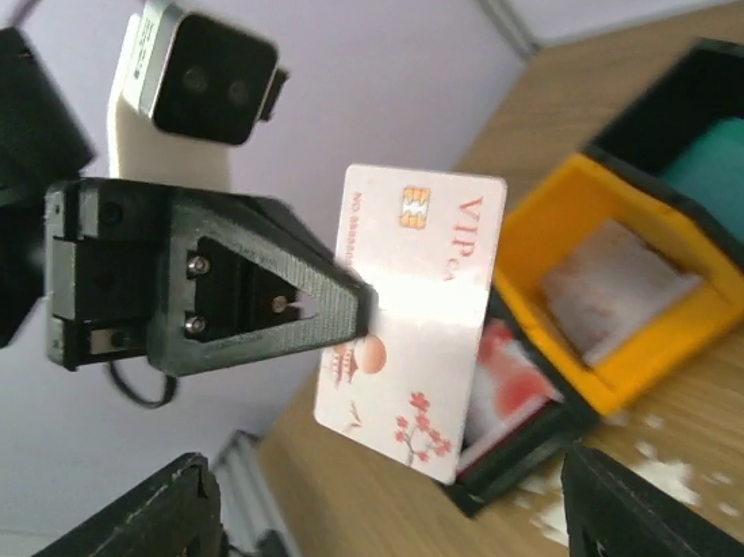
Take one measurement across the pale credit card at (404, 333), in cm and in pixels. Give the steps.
Real span ≈ 8.6 cm
Edges: (387, 454), (427, 172)
Apparent span = √((427 - 387)² + (454 - 172)²) = 285 px
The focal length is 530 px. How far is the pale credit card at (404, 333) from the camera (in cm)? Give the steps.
Distance = focal length · real span / apparent span = 530 · 8.6 / 285 = 16.0 cm
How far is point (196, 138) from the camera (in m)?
0.193
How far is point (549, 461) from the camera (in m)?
0.389
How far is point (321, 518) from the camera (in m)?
0.542
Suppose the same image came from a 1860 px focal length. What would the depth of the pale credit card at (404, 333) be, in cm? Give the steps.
Distance = focal length · real span / apparent span = 1860 · 8.6 / 285 = 56.1 cm
